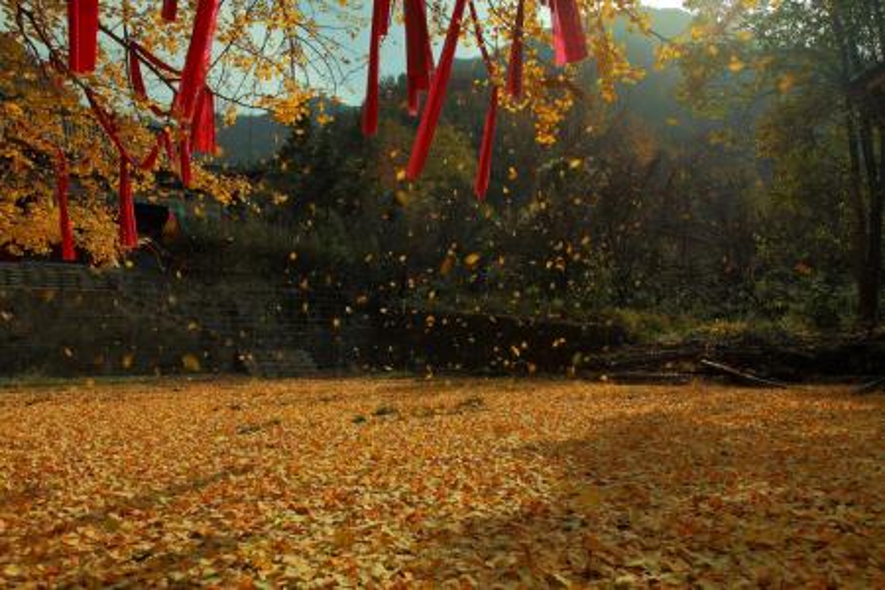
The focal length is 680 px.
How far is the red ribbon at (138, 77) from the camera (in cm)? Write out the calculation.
Edge pixels: (129, 47), (141, 100)
Real span ≈ 21.8 cm
Apparent span = √((141 - 129)² + (100 - 47)²) = 54 px
Depth = focal length × real span / apparent span = 680 × 21.8 / 54 = 274.5 cm
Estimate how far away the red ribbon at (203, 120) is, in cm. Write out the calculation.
Edge pixels: (204, 87), (204, 153)
Real span ≈ 21.7 cm
Apparent span = 153 - 87 = 66 px
Depth = focal length × real span / apparent span = 680 × 21.7 / 66 = 223.6 cm
